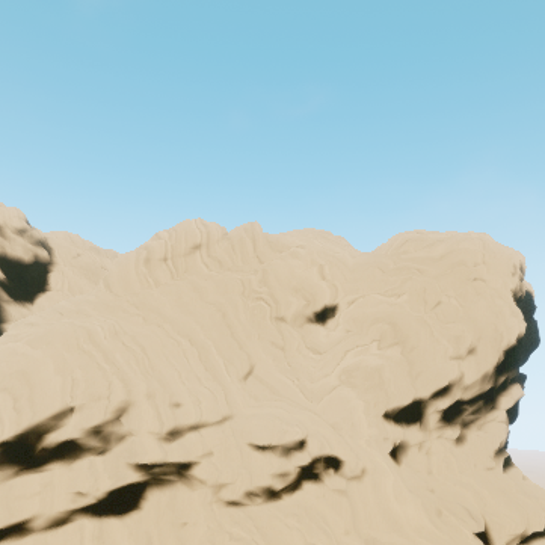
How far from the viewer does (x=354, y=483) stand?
2759 centimetres

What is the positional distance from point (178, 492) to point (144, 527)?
274cm

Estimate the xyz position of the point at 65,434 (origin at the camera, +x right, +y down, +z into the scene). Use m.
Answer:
(-12.07, 9.49, 26.66)

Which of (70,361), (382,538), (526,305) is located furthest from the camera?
(526,305)

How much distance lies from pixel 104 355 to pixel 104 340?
154cm

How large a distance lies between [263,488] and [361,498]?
5728 millimetres

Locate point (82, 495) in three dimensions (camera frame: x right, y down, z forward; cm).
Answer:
(-1101, 1298, 2613)

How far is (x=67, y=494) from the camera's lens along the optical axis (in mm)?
26217

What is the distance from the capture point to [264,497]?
2745cm

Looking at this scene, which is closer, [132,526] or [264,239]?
[132,526]

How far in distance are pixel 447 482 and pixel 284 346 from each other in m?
13.7

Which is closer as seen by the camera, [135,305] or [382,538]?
[382,538]

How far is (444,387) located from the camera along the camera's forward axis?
30.2 meters

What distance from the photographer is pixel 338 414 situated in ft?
97.6

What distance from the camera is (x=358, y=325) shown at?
33.8 metres

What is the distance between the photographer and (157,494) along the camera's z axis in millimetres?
26780

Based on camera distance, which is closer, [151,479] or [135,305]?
[151,479]

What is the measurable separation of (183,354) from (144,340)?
279 centimetres

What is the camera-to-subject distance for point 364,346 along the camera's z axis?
31917mm

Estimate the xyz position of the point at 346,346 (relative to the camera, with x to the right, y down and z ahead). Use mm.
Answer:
(4954, 5182, 32705)

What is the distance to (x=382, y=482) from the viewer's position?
2721 cm

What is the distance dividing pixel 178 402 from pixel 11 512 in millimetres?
11080

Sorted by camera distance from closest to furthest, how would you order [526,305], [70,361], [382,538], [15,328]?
[382,538] < [70,361] < [15,328] < [526,305]
